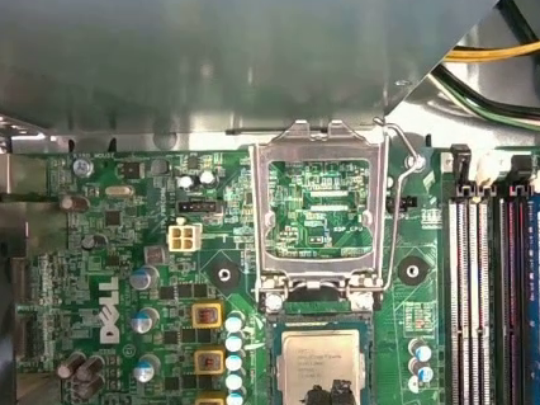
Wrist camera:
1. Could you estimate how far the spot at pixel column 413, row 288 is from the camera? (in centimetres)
19.8cm
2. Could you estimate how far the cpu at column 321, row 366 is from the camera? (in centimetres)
19.3cm
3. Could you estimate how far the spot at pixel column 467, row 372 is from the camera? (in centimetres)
19.2cm
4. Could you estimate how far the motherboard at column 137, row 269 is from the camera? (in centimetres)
20.0cm
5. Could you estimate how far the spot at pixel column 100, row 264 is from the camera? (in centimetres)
20.4cm
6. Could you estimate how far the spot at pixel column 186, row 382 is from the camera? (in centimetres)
20.0cm
